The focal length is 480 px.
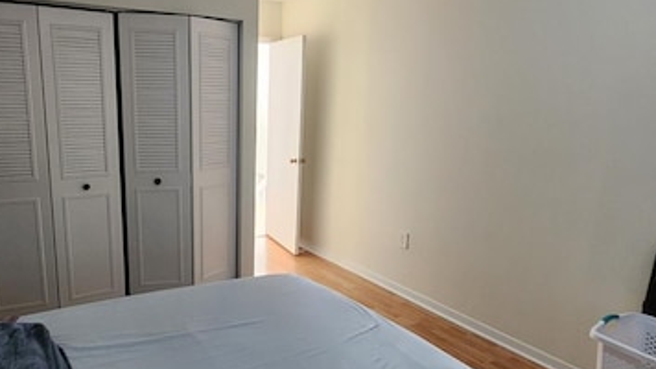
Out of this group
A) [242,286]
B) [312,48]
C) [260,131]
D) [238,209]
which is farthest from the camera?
[260,131]

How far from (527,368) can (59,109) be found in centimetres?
308

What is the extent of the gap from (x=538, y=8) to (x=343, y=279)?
2.37m

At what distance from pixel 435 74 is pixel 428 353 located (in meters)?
2.17

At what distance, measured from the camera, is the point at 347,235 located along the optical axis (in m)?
4.31

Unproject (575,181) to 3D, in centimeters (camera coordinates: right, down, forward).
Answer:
(125, -1, 275)

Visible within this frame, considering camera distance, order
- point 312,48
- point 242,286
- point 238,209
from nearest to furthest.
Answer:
1. point 242,286
2. point 238,209
3. point 312,48

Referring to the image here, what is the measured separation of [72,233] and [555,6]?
9.92 ft

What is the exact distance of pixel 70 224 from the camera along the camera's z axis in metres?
2.80

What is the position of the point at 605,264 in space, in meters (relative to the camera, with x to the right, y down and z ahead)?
(1.35, 0.41, 2.65)

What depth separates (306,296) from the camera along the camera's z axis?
2095 millimetres

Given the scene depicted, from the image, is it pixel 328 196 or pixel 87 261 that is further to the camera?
pixel 328 196

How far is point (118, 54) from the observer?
2.87 metres

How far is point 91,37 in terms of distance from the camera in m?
2.75

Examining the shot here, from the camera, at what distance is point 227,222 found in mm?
3509

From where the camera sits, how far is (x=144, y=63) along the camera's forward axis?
9.72 feet

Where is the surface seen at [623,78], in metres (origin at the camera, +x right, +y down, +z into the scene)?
(1.35, -0.49, 2.54)

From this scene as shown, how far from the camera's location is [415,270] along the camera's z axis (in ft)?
12.0

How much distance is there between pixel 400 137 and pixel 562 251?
1.34 metres

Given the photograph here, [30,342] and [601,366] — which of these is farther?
[601,366]

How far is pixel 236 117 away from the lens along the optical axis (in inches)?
135

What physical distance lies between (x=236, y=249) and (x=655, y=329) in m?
2.45

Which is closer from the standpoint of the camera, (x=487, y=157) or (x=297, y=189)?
(x=487, y=157)
